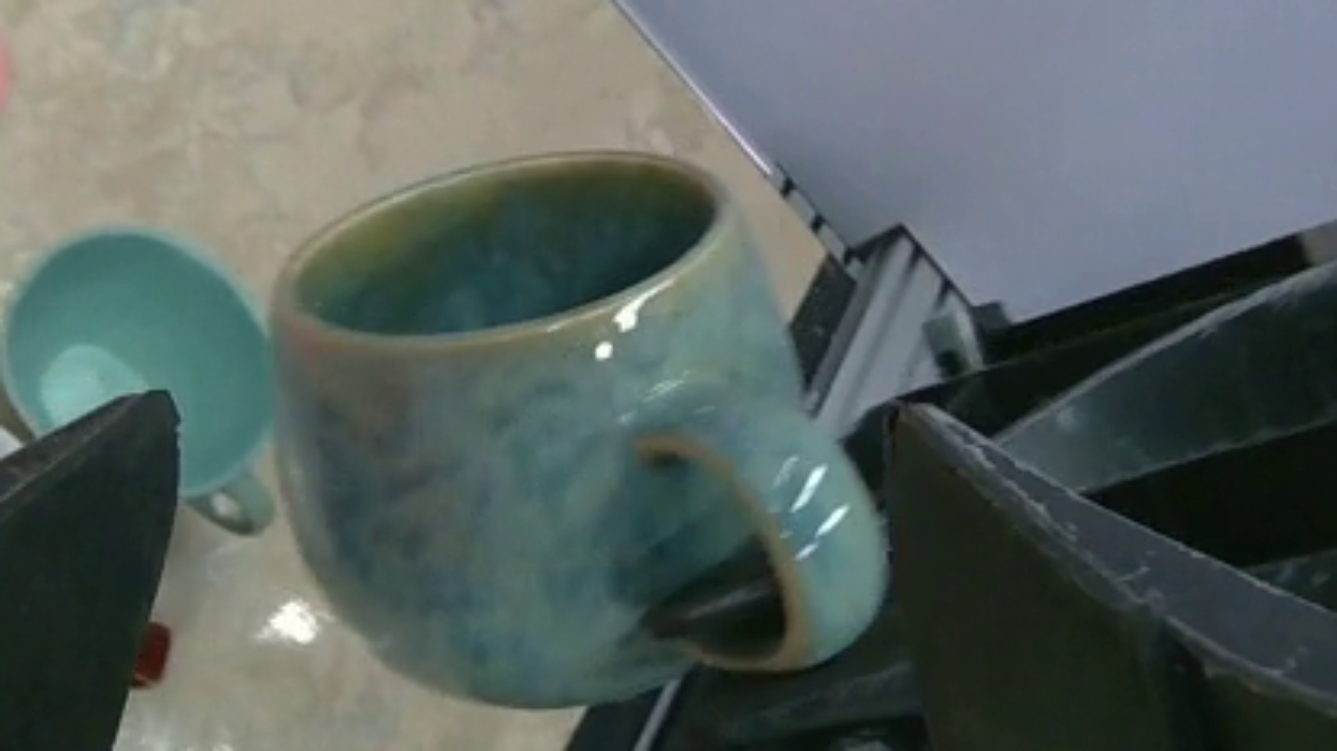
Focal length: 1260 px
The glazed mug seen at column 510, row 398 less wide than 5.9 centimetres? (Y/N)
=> N
